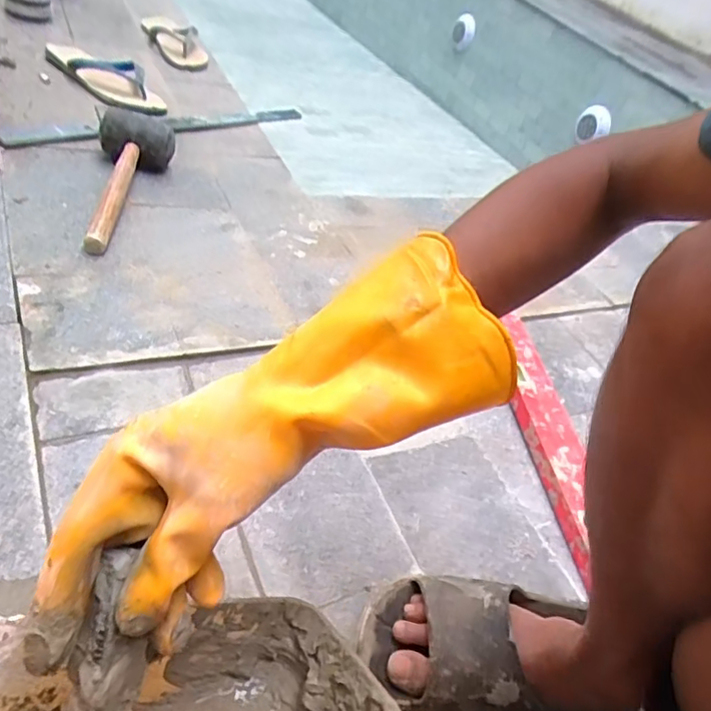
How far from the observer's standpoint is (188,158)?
2.836 feet

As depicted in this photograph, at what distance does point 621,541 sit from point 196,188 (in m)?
0.730

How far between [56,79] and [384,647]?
946mm

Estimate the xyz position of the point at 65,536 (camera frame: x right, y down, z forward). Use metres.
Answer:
(-0.129, 0.080, 0.251)

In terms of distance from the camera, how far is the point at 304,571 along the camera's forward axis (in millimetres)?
500

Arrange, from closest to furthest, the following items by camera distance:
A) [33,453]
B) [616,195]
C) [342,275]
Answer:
[616,195] → [33,453] → [342,275]

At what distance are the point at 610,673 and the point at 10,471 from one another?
0.498m

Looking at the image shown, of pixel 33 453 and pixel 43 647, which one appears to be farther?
pixel 33 453

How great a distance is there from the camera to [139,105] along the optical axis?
0.934 meters

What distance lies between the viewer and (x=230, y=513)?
255mm

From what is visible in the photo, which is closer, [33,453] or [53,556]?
[53,556]

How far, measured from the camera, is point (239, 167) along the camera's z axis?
91.7 centimetres

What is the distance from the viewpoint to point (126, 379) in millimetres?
575

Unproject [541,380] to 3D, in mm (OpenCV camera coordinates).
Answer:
(245, 32, 746)

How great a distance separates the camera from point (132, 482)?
256 millimetres

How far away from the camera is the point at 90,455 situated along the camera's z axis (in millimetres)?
511

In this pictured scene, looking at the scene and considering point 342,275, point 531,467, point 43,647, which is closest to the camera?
point 43,647

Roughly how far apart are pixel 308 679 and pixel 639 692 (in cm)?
26.1

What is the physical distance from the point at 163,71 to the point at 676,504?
109.2 centimetres

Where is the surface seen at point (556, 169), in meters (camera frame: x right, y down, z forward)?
(0.118, -0.109, 0.332)

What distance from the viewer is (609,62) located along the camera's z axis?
2445 millimetres

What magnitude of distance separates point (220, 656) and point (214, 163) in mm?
744

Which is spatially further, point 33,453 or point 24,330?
point 24,330
